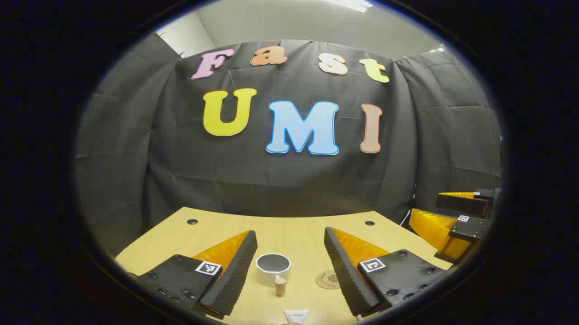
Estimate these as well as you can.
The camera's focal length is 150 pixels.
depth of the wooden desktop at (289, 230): 61 cm.
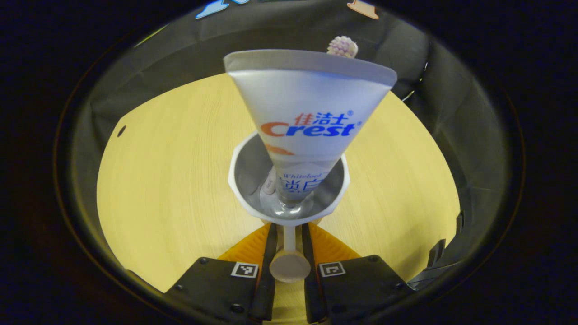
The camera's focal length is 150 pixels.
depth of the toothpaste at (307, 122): 5 cm.
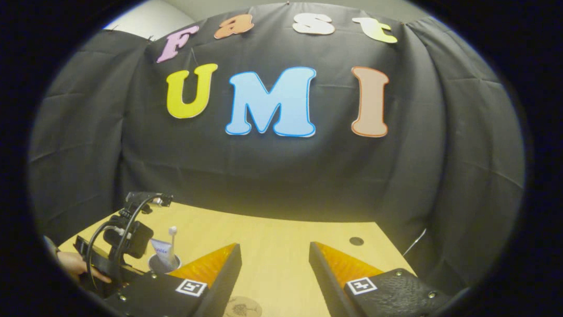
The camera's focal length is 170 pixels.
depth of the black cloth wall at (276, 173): 66 cm.
